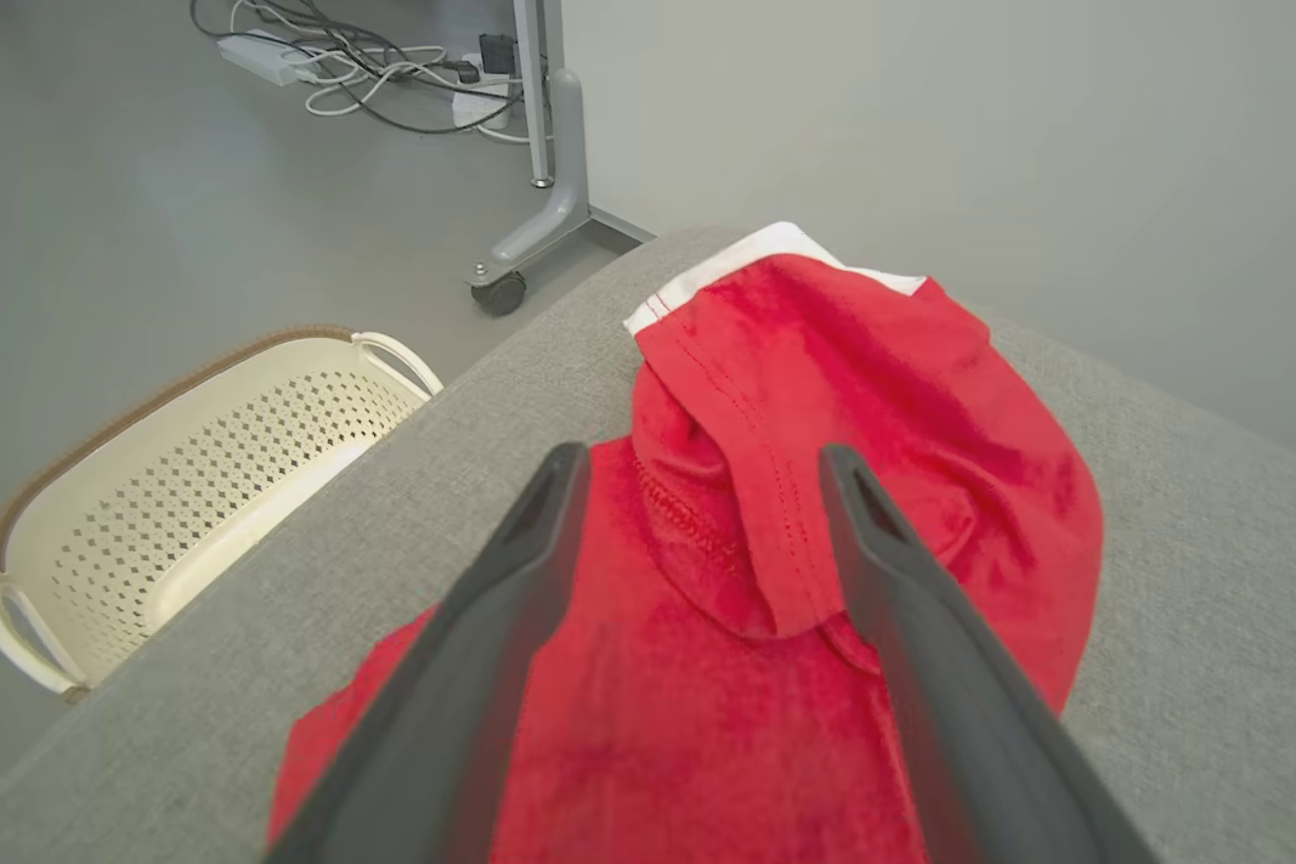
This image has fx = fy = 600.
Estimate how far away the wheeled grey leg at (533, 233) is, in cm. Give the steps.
True size ≈ 27.0 cm
Opposite edges: (501, 314), (582, 115)
Size in the image = √((582 - 501)² + (314 - 115)²) = 215 px
Depth = focal length × true size / size in the image = 600 × 27.0 / 215 = 75.3 cm
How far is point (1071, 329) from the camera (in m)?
0.56
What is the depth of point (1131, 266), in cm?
49.3
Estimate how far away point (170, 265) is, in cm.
84.2
